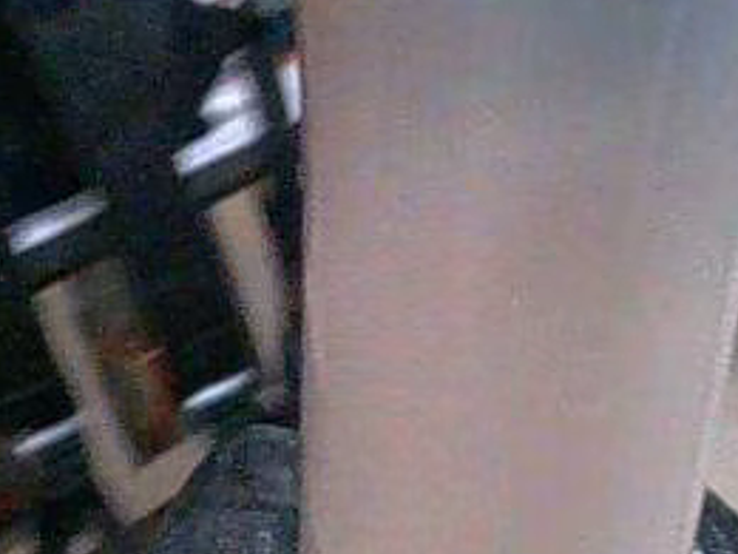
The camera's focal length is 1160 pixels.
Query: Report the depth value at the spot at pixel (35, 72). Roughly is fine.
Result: About 45 cm.
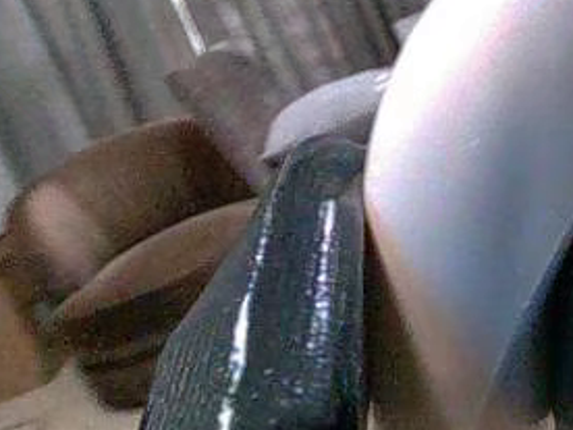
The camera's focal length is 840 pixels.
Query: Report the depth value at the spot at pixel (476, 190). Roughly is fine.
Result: About 7 cm.
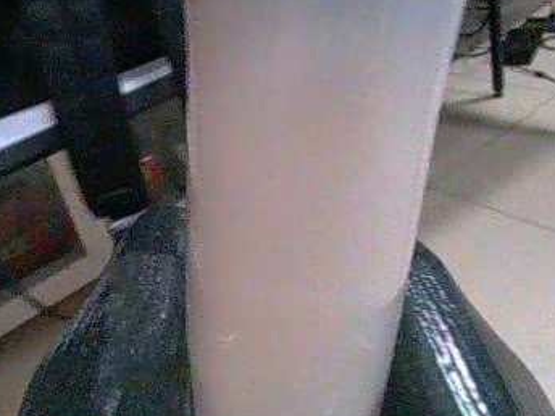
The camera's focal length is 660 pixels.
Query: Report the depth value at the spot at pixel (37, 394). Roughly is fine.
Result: About 6 cm.
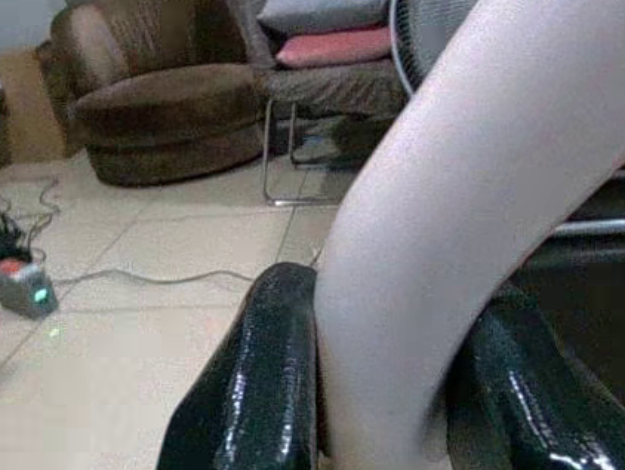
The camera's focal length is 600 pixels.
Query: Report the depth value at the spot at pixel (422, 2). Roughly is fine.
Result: About 80 cm.
